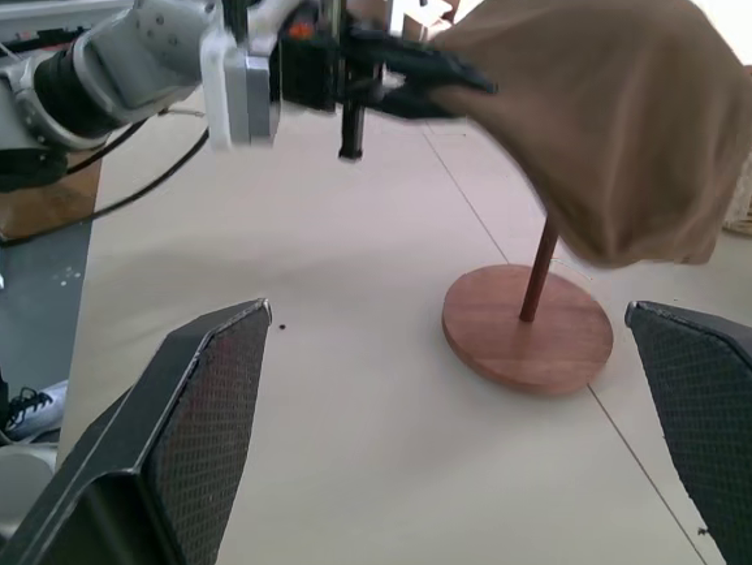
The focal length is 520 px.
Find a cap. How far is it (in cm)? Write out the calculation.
Location: (617, 112)
Edge pixels: (531, 185), (710, 21)
Apparent size = √((710 − 531)² + (185 − 21)²) = 243 px
True size ≈ 13.1 cm
Distance = focal length × true size ÷ apparent size = 520 × 13.1 ÷ 243 = 28.0 cm
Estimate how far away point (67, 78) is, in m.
0.330
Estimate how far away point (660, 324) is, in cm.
9.1
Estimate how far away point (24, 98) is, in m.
0.340
